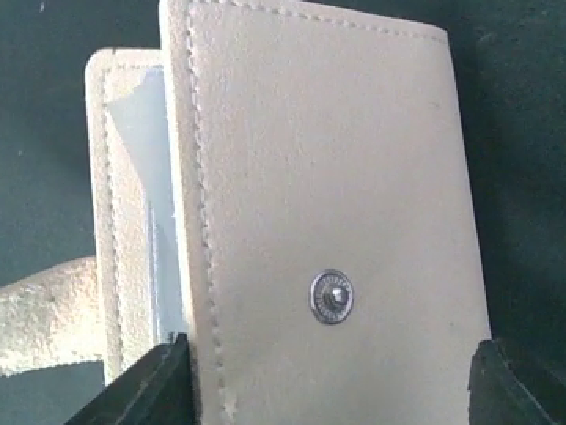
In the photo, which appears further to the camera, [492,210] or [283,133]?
[492,210]

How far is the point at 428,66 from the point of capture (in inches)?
4.77

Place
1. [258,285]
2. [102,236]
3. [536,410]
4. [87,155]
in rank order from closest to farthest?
[536,410] < [258,285] < [102,236] < [87,155]

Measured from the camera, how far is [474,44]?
5.45 inches

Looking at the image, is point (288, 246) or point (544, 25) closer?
point (288, 246)

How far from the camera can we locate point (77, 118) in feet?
0.639

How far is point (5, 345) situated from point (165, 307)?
0.097ft

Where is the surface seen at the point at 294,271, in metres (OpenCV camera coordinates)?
(0.002, 0.009, 0.096)

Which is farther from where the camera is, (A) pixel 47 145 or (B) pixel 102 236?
(A) pixel 47 145

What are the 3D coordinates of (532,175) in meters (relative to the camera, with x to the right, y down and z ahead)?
(0.055, -0.008, 0.133)

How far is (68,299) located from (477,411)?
0.076m

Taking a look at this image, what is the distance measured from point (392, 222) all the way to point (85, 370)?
0.407 feet

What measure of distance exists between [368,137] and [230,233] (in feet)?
0.109

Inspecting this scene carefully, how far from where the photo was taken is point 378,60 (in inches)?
4.42

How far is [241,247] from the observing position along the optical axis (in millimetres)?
91

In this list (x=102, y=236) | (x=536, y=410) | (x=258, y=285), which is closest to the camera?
(x=536, y=410)

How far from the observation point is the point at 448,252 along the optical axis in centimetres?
11.8

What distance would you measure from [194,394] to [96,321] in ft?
0.133

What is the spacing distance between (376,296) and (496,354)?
0.025 m

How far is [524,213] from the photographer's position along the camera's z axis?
0.134 metres

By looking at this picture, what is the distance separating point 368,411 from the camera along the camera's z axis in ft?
0.333

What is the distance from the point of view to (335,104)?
0.105 m

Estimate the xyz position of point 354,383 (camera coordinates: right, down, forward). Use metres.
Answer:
(0.012, 0.027, 0.101)
